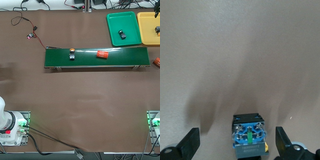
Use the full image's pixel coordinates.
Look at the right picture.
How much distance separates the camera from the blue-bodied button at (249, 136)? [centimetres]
13.5 cm from the camera.
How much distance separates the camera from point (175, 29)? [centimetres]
14.4 cm from the camera.
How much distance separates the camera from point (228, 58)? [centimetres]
15.2 cm from the camera.
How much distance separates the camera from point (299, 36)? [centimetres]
15.8 cm from the camera.
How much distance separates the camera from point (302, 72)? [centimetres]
16.2 cm from the camera.
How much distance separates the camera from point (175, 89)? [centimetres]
14.8 cm from the camera.
